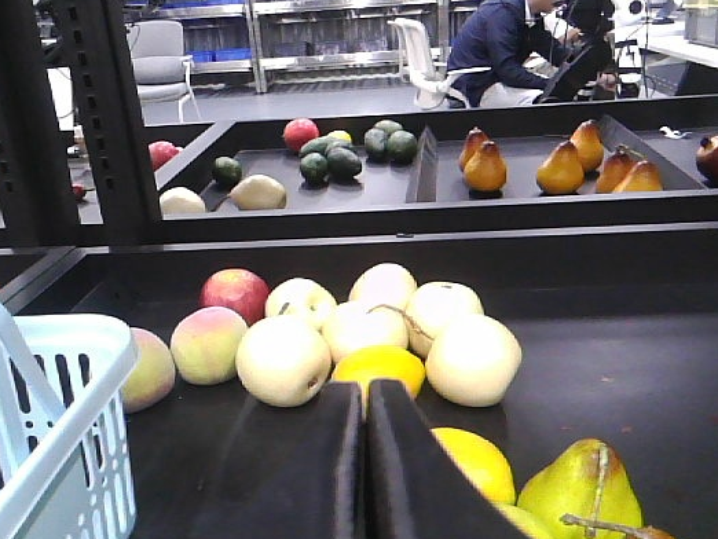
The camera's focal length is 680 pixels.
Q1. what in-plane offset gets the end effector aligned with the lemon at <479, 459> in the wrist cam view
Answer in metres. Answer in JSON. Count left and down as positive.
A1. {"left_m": -0.082, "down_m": 0.214}

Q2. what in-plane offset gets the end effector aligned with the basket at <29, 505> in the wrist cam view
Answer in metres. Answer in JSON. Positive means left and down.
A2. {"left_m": 0.151, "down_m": 0.148}

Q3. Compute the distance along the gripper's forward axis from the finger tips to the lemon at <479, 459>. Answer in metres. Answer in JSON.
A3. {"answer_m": 0.274}

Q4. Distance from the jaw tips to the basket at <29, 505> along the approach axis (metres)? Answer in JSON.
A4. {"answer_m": 0.157}

